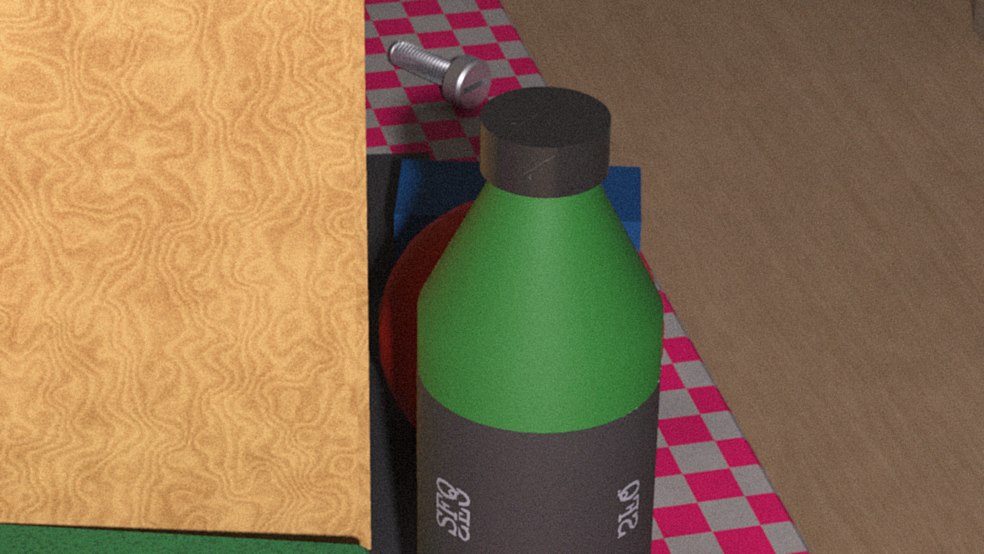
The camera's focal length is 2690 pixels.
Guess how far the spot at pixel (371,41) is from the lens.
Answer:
102.4 cm
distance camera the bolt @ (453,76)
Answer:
96.7 cm
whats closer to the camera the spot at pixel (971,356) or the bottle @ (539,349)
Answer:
the bottle @ (539,349)
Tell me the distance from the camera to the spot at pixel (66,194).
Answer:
67.4 cm
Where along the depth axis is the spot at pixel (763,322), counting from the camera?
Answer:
202.6 cm
